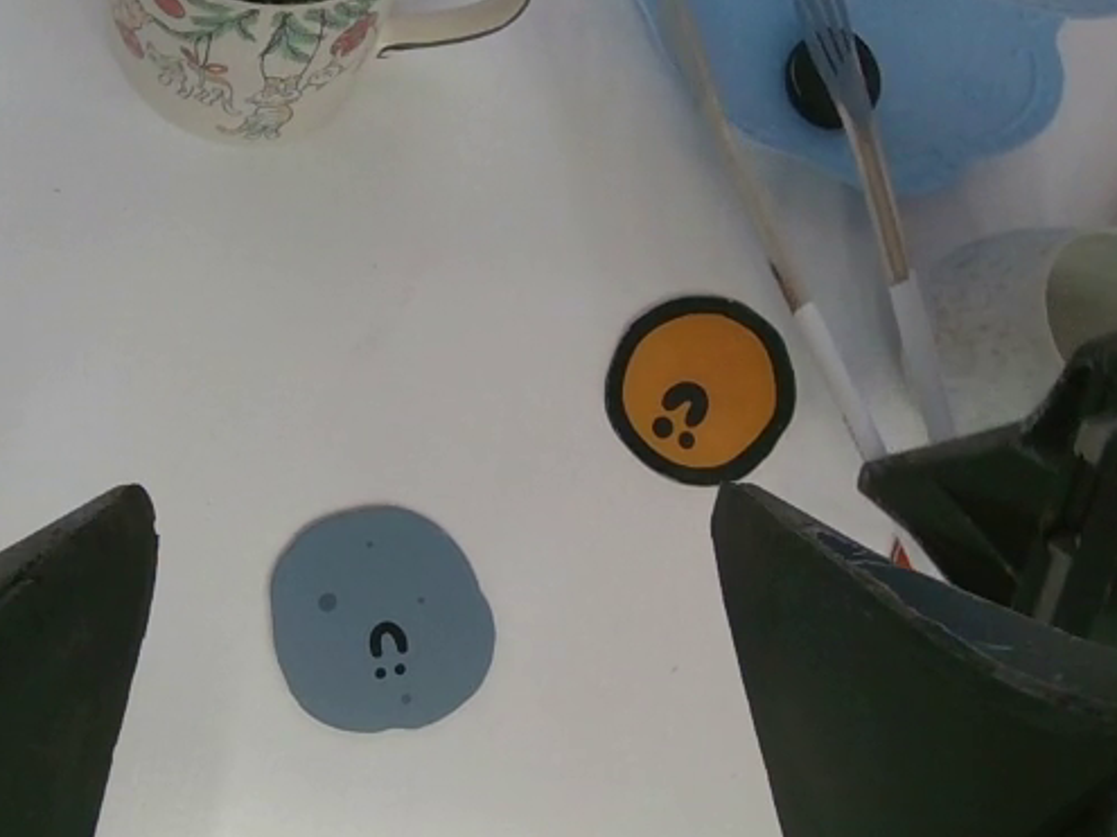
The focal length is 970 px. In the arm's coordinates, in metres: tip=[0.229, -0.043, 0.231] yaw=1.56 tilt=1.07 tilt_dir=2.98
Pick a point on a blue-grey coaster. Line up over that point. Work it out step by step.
Blue-grey coaster: at (382, 621)
Going straight down, the gripper lands at: (283, 535)
Error right in the image ≈ 0.038 m
Error up in the image ≈ -0.033 m
Image right, in the arm's axes = (cos(yaw), sin(yaw)) = (cos(1.56), sin(1.56)) = (0.011, 1.000)
Image up, in the arm's axes = (-sin(yaw), cos(yaw)) = (-1.000, 0.011)
Move = error right * image right + error up * image up = 0.038 * (0.011, 1.000) + (-0.033) * (-1.000, 0.011) = (0.033, 0.038) m
Target = tip + move = (0.229, -0.043) + (0.033, 0.038) = (0.262, -0.005) m
Length of the move = sqrt(0.033^2 + 0.038^2) = 0.050 m
Lined up already (within 0.02 m)? 0.050 >= 0.02, so no
